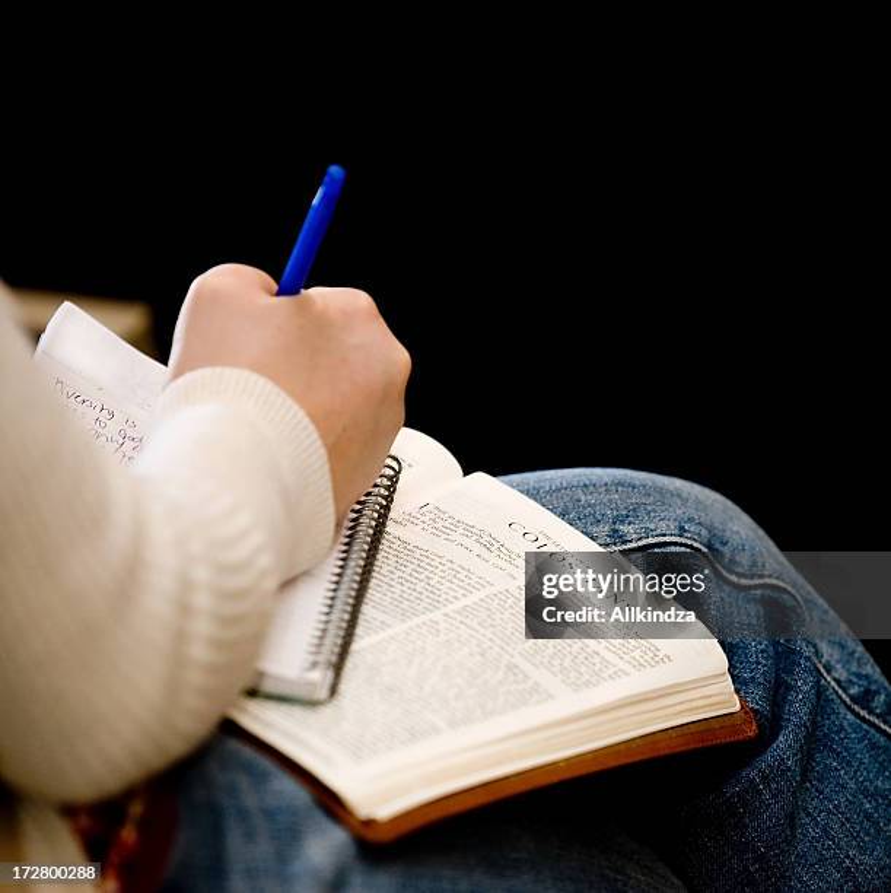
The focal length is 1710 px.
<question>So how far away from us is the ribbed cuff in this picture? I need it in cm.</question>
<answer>63.2cm.</answer>
